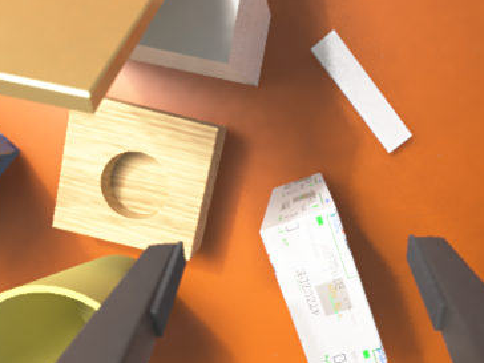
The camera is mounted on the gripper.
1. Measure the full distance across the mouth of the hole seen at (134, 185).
~3.7 cm
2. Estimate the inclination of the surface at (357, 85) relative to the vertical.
~90°
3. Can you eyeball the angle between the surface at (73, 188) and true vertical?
~90°
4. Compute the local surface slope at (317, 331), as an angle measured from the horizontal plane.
~0°
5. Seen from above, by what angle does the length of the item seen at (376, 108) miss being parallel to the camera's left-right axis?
~50°
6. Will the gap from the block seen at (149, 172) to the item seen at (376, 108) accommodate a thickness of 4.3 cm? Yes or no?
Yes
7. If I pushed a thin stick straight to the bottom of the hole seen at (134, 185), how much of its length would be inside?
~1.5 cm
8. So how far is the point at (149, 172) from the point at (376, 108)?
~13.4 cm
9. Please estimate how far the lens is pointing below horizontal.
~80°
